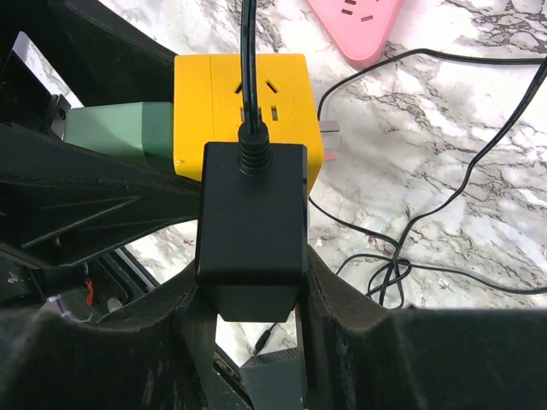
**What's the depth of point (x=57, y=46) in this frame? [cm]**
Approx. 14.4cm

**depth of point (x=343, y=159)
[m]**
Approx. 0.273m

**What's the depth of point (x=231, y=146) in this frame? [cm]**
Approx. 10.3cm

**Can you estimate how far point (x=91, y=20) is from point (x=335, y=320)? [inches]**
Approx. 5.9in

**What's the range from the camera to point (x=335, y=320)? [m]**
Approx. 0.065m

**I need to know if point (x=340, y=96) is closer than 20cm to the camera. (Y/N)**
N

